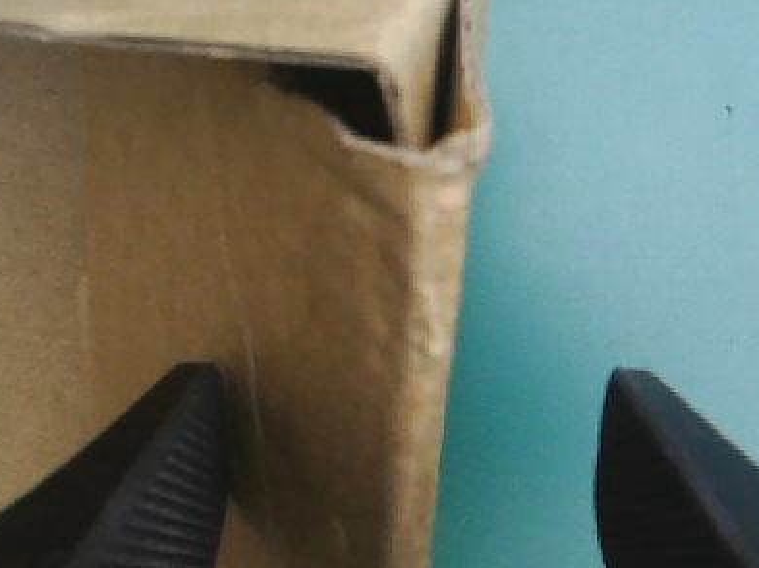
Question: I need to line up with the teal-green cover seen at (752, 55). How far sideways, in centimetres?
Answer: Right by 8.9 cm

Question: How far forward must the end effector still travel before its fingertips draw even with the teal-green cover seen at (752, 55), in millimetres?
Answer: Approximately 142 mm

